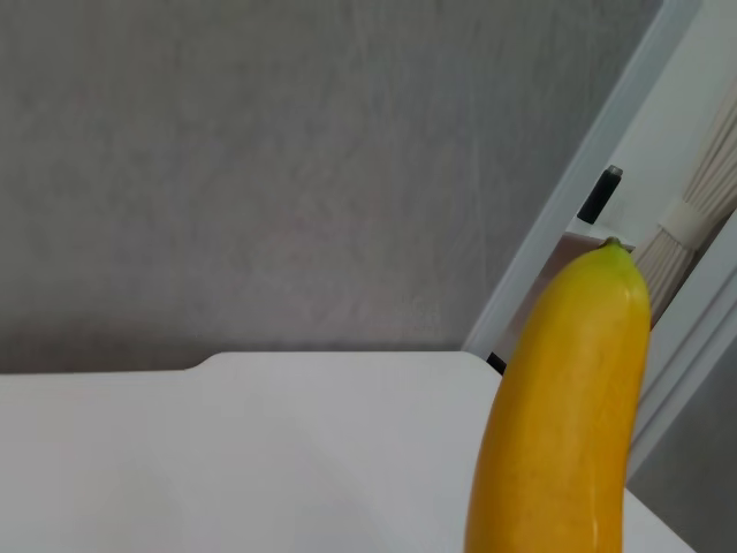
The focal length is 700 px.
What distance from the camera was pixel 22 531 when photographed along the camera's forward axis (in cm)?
36.7

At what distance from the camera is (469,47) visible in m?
0.58

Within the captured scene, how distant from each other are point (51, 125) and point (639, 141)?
1.61m

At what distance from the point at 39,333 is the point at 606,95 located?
1.901ft

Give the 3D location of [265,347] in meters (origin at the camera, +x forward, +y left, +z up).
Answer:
(0.654, 0.089, -0.063)

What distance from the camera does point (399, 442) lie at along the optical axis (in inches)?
23.88

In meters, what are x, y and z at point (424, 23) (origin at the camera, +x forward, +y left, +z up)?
(0.535, -0.048, 0.194)

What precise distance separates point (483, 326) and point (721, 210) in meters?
1.05

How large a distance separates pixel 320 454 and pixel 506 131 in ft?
1.14

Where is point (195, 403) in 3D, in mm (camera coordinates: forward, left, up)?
(525, 124, -93)

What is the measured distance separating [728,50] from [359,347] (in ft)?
4.52

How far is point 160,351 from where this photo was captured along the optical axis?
1.910 ft

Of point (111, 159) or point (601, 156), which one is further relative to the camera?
point (601, 156)

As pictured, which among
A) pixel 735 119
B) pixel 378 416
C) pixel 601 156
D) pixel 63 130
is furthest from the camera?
pixel 735 119

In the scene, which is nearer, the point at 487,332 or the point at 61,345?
the point at 61,345

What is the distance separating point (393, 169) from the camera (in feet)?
1.96

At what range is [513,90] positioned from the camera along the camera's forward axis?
0.64 meters

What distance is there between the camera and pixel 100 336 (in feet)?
1.76

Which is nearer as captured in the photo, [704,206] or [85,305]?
[85,305]

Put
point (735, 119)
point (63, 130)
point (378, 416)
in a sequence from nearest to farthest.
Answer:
point (63, 130), point (378, 416), point (735, 119)

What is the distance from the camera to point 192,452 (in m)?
0.48

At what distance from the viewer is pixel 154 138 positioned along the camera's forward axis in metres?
0.46

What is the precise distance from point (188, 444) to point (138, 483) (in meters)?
0.06
